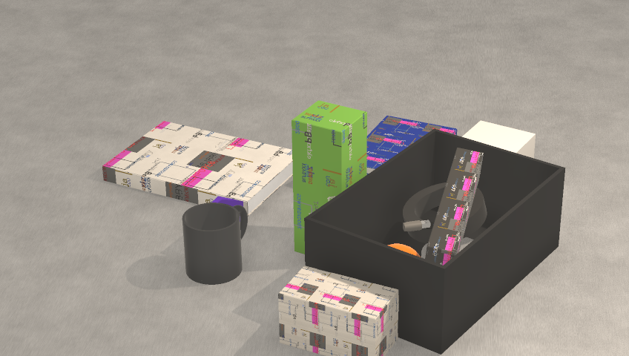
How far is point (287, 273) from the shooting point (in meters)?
1.74

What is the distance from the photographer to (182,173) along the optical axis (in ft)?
6.34

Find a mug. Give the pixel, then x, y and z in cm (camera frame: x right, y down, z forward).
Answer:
(213, 242), at (-12.7, 8.1, 168.7)

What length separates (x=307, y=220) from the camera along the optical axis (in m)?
1.62

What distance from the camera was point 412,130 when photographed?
2.07 m

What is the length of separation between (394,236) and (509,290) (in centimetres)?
19.2

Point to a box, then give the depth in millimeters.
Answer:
(337, 314), 1541 millimeters

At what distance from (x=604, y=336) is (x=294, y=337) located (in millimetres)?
374

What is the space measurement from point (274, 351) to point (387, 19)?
3.514ft

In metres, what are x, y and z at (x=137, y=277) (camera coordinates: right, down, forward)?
(-0.230, 0.130, 1.734)

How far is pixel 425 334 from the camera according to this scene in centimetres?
158.1

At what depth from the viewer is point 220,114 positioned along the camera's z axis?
7.089 ft

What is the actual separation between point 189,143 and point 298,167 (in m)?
0.34

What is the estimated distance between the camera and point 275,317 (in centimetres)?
165.0

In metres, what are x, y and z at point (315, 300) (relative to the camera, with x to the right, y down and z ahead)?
(0.001, 0.142, 1.554)

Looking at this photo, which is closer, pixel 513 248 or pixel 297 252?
pixel 513 248

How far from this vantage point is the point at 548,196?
1712mm

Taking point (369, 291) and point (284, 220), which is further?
point (284, 220)

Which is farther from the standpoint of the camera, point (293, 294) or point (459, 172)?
point (459, 172)
